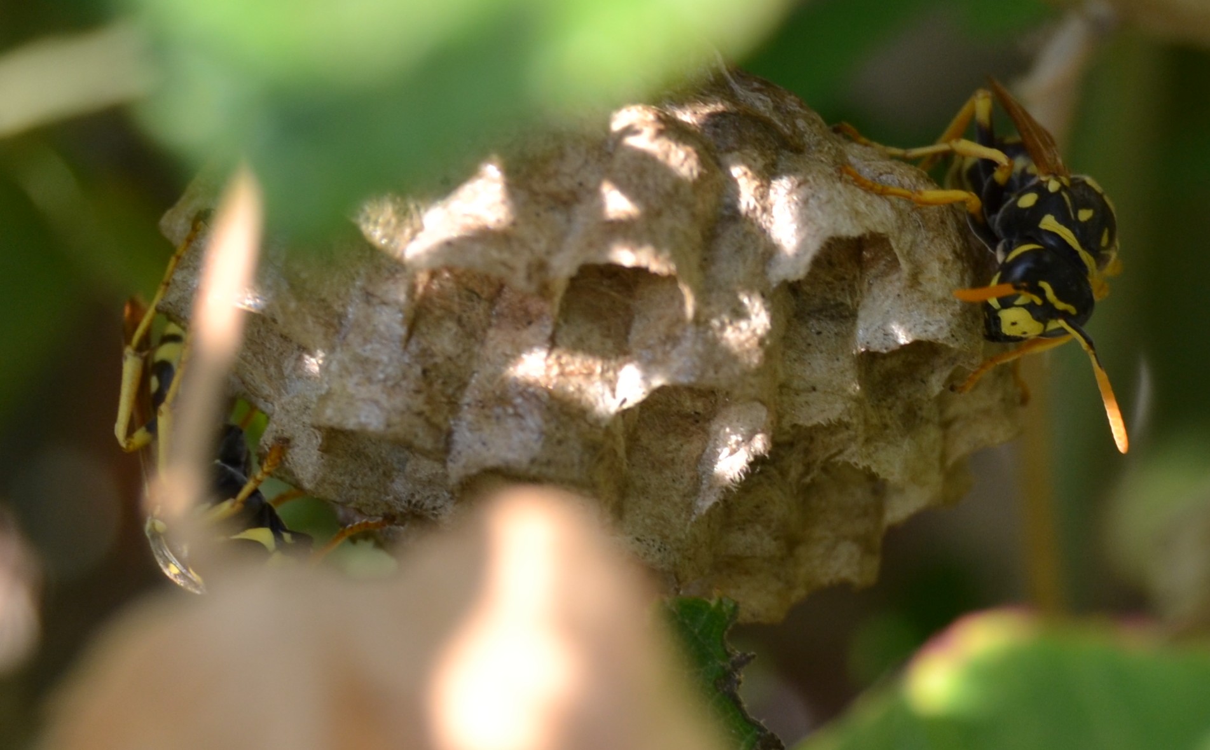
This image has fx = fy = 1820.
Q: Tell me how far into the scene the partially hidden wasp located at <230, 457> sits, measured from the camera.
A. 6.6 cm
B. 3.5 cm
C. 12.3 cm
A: A.
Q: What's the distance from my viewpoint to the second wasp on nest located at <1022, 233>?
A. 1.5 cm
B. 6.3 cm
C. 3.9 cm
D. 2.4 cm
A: B.
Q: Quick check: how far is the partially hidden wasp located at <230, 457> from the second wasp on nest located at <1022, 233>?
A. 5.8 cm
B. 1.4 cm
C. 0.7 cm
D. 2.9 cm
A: D.
